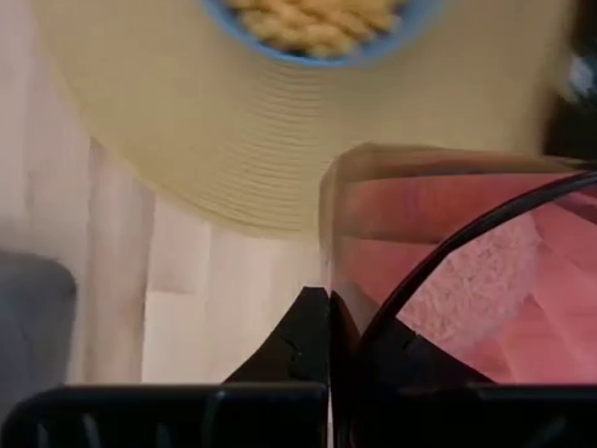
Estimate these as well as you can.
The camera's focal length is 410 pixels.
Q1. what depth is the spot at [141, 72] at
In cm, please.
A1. Close to 28.9 cm.

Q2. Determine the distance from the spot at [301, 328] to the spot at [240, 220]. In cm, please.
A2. ~23.7 cm

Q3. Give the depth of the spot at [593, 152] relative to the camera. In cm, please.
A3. About 25.3 cm from the camera.

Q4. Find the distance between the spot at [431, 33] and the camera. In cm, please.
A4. Approximately 29.3 cm.

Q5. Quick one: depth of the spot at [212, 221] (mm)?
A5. It's roughly 309 mm from the lens.

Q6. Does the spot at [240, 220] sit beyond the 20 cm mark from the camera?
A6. yes

